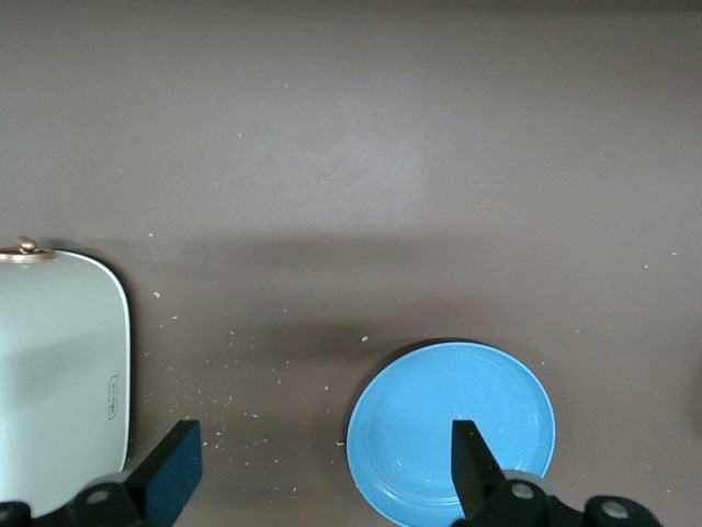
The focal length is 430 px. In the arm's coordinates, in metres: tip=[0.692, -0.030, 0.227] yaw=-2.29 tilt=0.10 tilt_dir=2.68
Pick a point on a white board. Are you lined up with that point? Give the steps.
White board: at (55, 373)
Where the gripper would land: (336, 287)
Gap right in the picture ≈ -0.187 m
Gap up in the picture ≈ -0.026 m
Picture right, in the arm's axes = (cos(yaw), sin(yaw)) = (cos(-2.29), sin(-2.29)) = (-0.659, -0.752)
Picture up, in the arm's axes = (-sin(yaw), cos(yaw)) = (0.752, -0.659)
Move = gap right * picture right + gap up * picture up = -0.187 * (-0.659, -0.752) + (-0.026) * (0.752, -0.659) = (0.104, 0.158) m
New position = tip + move = (0.692, -0.030) + (0.104, 0.158) = (0.796, 0.128) m
Length of the move = sqrt(0.104^2 + 0.158^2) = 0.189 m
Lined up (within 0.02 m)? 0.189 >= 0.02, so no
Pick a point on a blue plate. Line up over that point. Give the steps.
Blue plate: at (439, 418)
Where the gripper would land: (336, 287)
Gap right in the picture ≈ 0.097 m
Gap up in the picture ≈ -0.132 m
Picture right, in the arm's axes = (cos(yaw), sin(yaw)) = (cos(-2.29), sin(-2.29)) = (-0.659, -0.752)
Picture up, in the arm's axes = (-sin(yaw), cos(yaw)) = (0.752, -0.659)
Move = gap right * picture right + gap up * picture up = 0.097 * (-0.659, -0.752) + (-0.132) * (0.752, -0.659) = (-0.163, 0.014) m
New position = tip + move = (0.692, -0.030) + (-0.163, 0.014) = (0.529, -0.016) m
Length of the move = sqrt((-0.163)^2 + 0.014^2) = 0.164 m
Lined up before moving (within 0.02 m)? 0.164 >= 0.02, so no
